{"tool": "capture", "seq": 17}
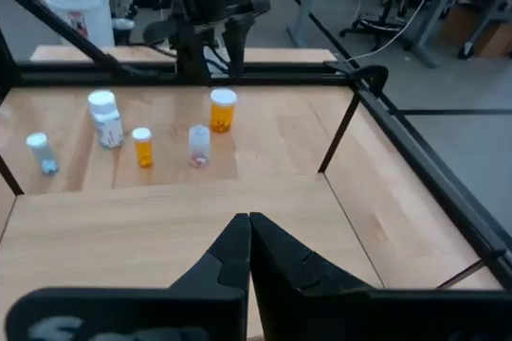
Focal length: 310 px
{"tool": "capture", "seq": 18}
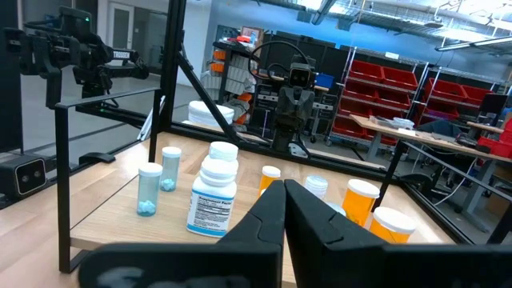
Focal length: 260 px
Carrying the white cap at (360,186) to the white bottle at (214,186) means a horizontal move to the left in the frame.
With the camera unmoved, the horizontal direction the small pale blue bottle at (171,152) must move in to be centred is right.
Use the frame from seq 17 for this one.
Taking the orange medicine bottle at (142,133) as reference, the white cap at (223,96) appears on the right side in the photo.
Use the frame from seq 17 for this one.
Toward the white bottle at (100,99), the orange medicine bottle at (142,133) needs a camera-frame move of 66 mm left, 54 mm up and 16 mm forward.
